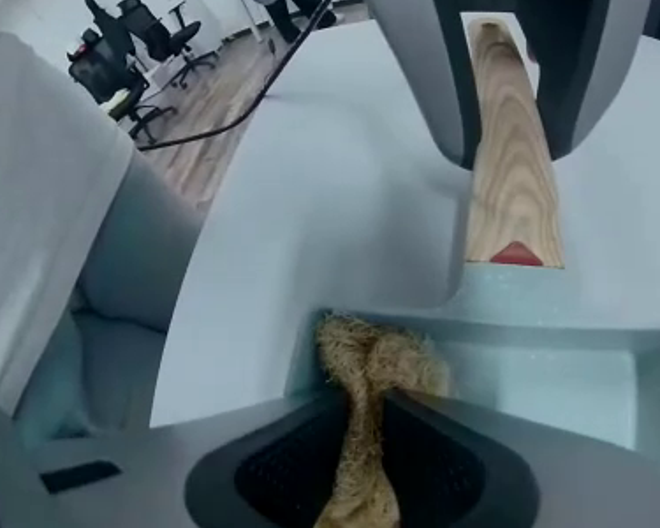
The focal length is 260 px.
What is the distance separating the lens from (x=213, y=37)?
2.25m

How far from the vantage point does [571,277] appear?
0.325 ft

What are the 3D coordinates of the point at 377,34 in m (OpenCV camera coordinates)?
(0.045, -0.260, 0.242)

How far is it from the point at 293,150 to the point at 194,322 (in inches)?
5.63

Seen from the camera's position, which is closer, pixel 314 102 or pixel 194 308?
pixel 194 308

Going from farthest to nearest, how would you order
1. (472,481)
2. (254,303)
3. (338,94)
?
1. (338,94)
2. (254,303)
3. (472,481)

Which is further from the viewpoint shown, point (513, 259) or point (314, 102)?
point (314, 102)

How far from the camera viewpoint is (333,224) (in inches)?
6.31

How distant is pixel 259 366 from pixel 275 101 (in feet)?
0.78

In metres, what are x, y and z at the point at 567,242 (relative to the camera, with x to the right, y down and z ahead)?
(0.123, -0.012, 0.106)

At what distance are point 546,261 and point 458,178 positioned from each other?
85 mm

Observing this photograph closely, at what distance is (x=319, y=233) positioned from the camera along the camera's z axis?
161 mm

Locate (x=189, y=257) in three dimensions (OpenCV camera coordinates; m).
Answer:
(-0.181, -0.008, 0.330)

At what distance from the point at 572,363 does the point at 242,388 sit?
0.546 ft

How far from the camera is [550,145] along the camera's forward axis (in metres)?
0.09

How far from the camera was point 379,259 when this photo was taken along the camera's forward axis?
0.465 ft

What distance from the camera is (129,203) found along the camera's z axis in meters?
0.25

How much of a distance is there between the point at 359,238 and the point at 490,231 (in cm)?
7.7

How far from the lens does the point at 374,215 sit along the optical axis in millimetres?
153

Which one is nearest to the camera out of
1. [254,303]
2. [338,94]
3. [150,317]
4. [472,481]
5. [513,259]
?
[472,481]

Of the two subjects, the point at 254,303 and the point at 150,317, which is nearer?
the point at 254,303

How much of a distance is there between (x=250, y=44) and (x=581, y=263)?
116.88 inches

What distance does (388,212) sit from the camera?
0.15 metres
